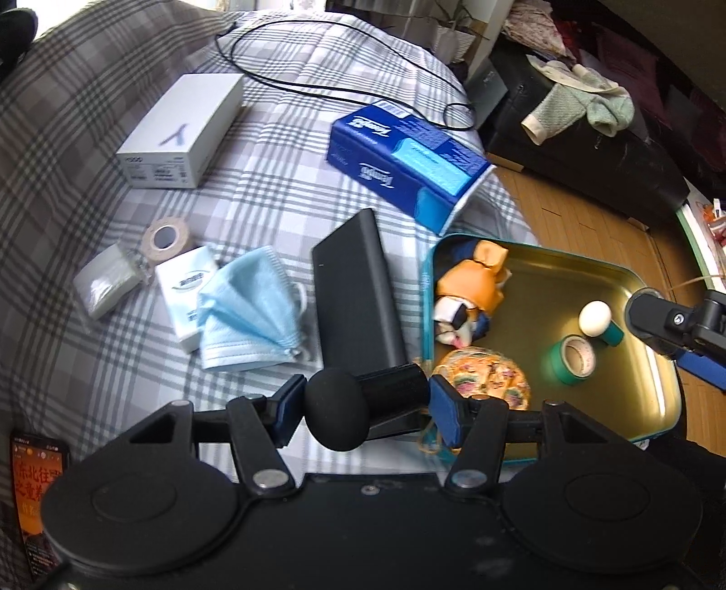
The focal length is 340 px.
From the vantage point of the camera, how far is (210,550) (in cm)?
4.0

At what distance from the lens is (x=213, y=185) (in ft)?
1.042

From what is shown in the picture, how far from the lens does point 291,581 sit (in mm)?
36

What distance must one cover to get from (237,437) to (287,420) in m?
0.035

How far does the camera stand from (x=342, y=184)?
350 millimetres

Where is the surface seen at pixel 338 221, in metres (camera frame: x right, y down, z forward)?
(-0.032, -0.076, 0.324)

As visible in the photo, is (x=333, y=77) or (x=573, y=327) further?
(x=333, y=77)

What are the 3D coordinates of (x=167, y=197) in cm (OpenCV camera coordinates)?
(-21.6, -10.8, 30.1)

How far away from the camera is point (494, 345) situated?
29.0 cm

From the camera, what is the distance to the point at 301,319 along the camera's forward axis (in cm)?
26.9

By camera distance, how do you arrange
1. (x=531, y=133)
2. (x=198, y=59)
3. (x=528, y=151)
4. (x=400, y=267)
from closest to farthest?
(x=400, y=267), (x=198, y=59), (x=531, y=133), (x=528, y=151)

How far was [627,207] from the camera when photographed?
43.36 inches

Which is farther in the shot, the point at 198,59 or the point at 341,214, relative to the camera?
the point at 198,59

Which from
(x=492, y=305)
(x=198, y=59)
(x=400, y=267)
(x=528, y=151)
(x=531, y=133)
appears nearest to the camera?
(x=492, y=305)

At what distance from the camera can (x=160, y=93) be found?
32.5 cm

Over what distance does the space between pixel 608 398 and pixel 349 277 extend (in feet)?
0.954

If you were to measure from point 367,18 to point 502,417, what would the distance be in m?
1.019

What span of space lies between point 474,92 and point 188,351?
1.220m

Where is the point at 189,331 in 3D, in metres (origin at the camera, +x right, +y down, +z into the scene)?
(-0.131, 0.023, 0.219)

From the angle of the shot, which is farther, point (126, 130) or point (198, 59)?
point (198, 59)

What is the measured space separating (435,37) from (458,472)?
4.041 feet

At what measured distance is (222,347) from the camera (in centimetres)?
20.9

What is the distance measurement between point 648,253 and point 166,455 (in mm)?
1686
